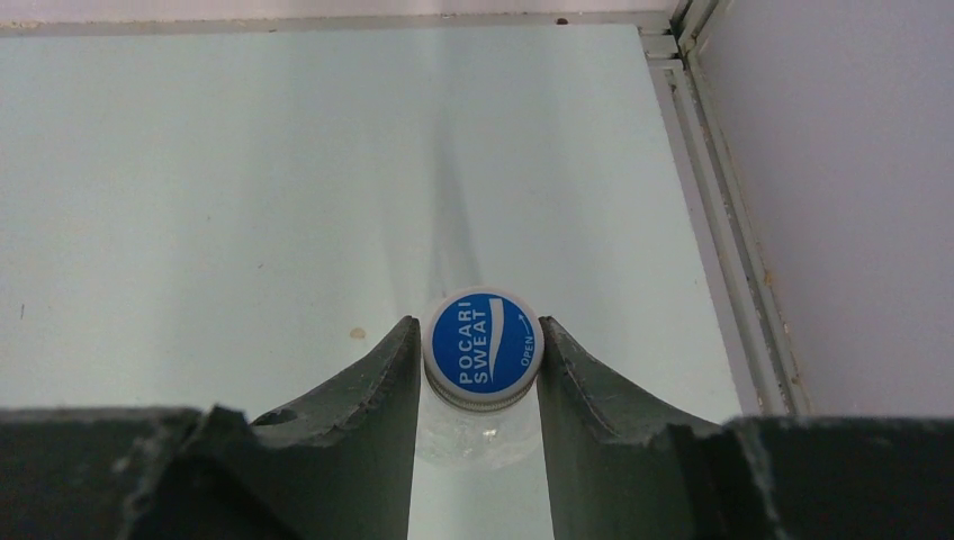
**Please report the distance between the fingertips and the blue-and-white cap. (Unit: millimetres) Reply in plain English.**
The gap between the jaw tips and the blue-and-white cap is about 30 mm.

